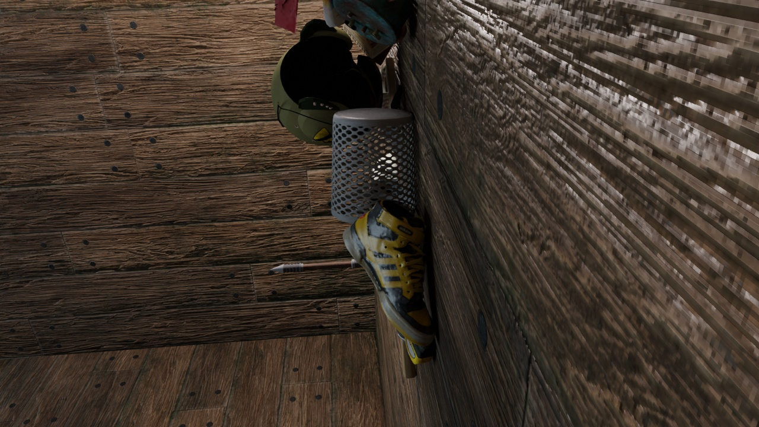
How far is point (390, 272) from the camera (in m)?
0.82
